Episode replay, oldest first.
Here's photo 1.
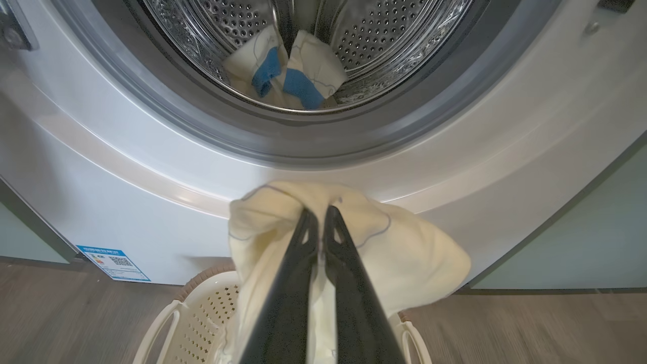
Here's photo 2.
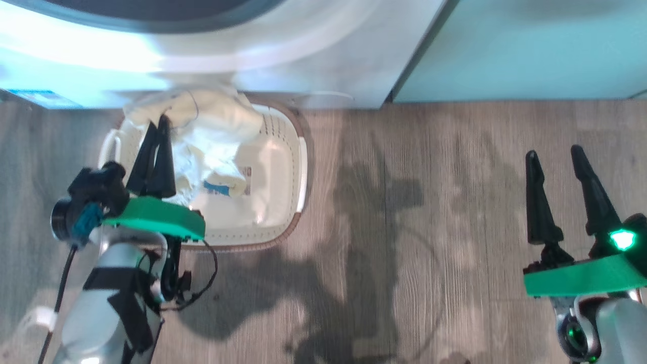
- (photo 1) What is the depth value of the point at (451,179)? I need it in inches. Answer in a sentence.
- Measured from the camera, the point at (451,179) is 9.6 inches away.
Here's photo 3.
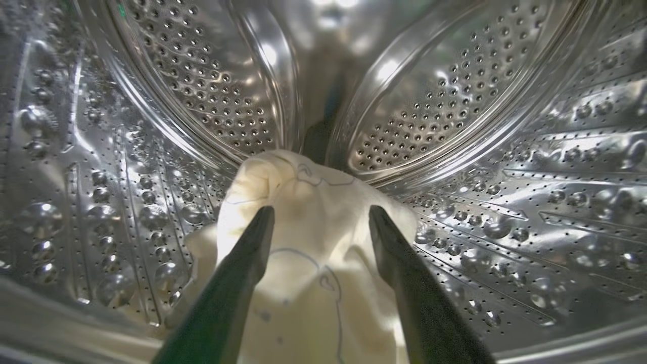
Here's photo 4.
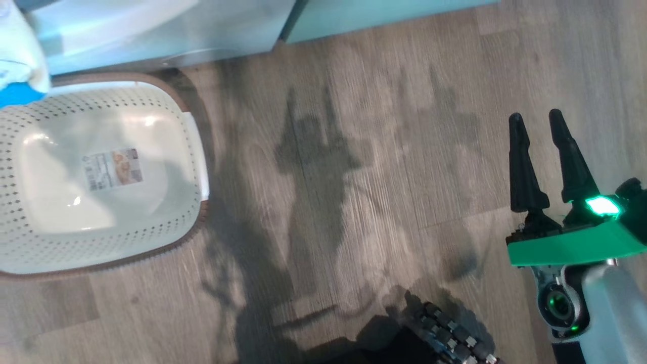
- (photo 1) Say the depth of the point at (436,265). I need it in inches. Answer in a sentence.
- Measured from the camera, the point at (436,265) is 5.0 inches away.
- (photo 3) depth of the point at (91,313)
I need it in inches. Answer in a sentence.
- Looking through the camera, the point at (91,313) is about 4.8 inches away.
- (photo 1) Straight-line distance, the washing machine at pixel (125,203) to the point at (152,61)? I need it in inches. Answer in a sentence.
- The washing machine at pixel (125,203) and the point at (152,61) are 6.2 inches apart.
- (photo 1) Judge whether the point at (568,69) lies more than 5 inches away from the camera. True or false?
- true
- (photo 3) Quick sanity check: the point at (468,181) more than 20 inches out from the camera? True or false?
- false
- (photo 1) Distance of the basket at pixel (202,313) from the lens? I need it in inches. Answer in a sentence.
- The basket at pixel (202,313) lies at roughly 13.2 inches from the camera.
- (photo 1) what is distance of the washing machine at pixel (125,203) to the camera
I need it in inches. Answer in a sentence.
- The camera sees the washing machine at pixel (125,203) at a depth of 10.2 inches.
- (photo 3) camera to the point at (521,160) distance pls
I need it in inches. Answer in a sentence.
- The point at (521,160) has a depth from the camera of 8.4 inches.
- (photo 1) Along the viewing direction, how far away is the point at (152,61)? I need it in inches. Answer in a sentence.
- The point at (152,61) is at a depth of 7.5 inches.
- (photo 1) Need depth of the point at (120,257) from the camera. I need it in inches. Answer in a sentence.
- Looking through the camera, the point at (120,257) is about 13.9 inches away.
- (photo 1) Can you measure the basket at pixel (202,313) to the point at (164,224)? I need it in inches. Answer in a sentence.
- The Euclidean distance from the basket at pixel (202,313) to the point at (164,224) measures 5.6 inches.
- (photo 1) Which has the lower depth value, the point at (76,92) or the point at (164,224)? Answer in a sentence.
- Between the point at (76,92) and the point at (164,224), the one that comes first in depth is the point at (76,92).
